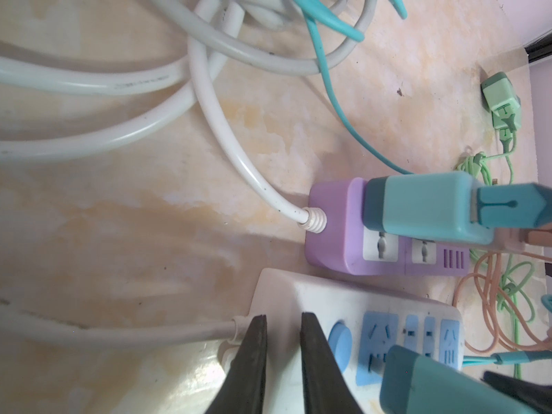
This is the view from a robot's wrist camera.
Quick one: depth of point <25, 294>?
0.078 m
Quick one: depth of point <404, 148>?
0.206 m
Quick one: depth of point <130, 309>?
0.093 m
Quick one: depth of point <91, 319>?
0.087 m
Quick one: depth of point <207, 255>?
0.109 m
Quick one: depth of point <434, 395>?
0.090 m
